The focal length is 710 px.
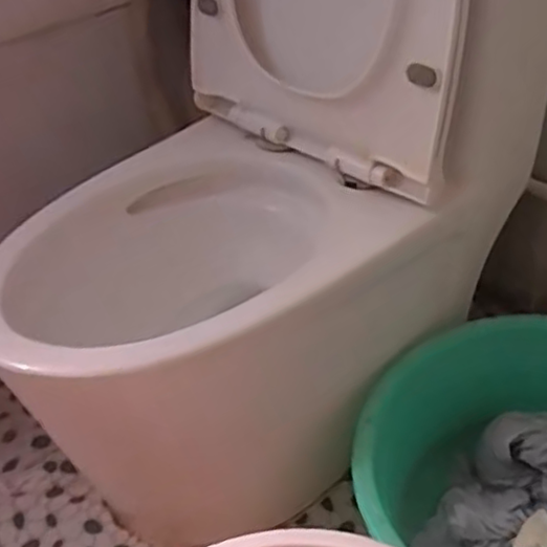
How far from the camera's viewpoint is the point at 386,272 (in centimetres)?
77.2

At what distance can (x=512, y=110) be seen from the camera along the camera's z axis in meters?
0.833

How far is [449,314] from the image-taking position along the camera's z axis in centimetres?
92.6

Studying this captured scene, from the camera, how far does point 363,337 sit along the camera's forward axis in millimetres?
817

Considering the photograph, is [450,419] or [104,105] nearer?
[450,419]

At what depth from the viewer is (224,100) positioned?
944 millimetres

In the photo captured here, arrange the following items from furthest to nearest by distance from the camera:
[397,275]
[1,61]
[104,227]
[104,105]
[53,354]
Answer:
[104,105] > [1,61] > [104,227] > [397,275] > [53,354]

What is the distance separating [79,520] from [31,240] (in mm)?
390

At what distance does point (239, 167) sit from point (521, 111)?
35.0 centimetres

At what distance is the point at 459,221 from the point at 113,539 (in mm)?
601

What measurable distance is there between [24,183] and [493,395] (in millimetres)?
757

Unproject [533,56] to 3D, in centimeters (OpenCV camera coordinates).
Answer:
(29.8, -24.6, 82.0)

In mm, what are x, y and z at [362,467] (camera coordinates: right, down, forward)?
(99, 217, 773)

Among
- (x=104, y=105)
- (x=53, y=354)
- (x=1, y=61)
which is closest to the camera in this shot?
(x=53, y=354)

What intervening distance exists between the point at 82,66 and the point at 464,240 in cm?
61.8

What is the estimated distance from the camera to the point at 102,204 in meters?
0.878

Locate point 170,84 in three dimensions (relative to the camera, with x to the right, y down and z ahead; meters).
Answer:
(-0.170, -0.315, 1.279)

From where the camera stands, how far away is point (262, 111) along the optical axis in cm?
89.0

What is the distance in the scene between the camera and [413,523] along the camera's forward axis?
86.1cm

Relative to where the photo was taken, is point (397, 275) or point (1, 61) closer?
point (397, 275)

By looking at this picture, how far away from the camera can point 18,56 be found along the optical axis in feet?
3.478

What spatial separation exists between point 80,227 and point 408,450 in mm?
483

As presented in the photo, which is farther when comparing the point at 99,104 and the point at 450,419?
the point at 99,104
